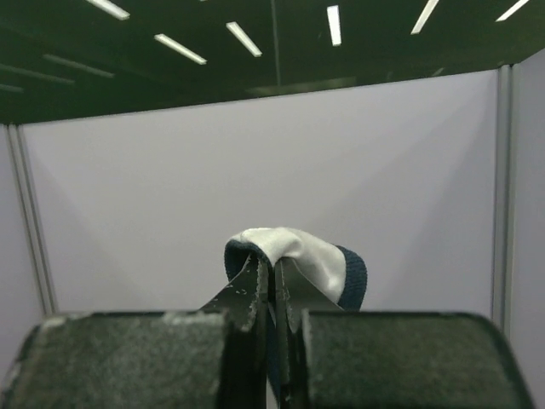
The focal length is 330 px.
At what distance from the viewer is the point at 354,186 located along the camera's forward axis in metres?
0.674

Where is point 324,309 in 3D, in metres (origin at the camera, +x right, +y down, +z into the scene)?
(0.011, 0.023, 0.076)

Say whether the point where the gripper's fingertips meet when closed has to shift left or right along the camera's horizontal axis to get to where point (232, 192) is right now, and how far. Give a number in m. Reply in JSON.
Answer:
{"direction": "left", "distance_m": 0.093}

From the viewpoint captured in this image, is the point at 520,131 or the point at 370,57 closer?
the point at 520,131

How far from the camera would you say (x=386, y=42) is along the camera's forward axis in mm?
2058

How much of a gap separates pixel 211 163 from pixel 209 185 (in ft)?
0.160

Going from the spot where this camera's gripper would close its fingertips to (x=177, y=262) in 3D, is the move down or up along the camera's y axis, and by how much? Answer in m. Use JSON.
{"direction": "down", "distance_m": 0.109}

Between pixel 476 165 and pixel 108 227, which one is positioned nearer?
pixel 476 165

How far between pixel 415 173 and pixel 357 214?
0.137 m

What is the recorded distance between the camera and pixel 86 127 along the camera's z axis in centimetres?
75.3

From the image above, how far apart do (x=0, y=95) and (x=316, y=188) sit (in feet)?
8.246

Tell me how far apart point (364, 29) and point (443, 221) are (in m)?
1.712

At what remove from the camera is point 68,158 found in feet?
2.554

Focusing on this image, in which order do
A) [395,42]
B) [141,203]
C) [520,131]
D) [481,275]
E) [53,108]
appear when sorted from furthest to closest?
[53,108] > [395,42] > [141,203] > [481,275] > [520,131]

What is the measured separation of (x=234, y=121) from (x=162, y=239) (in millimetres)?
321

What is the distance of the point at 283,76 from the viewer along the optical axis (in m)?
2.333

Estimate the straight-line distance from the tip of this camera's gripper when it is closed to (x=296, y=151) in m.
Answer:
0.551

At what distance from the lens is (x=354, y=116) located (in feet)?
2.120

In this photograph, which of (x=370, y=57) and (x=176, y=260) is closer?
(x=176, y=260)

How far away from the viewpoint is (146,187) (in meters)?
0.758

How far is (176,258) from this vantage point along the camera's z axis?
0.782 m

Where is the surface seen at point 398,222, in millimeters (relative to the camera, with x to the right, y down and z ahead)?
(251, 30, 678)

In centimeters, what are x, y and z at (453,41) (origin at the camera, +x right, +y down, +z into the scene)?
(110.7, -104.0, 205.5)

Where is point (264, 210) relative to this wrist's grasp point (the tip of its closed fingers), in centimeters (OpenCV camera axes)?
(-2.3, -1.5, 57.0)

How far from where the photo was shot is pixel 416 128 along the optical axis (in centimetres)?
62.7

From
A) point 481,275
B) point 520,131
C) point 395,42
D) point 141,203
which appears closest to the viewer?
point 520,131

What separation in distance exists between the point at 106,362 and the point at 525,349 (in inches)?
31.75
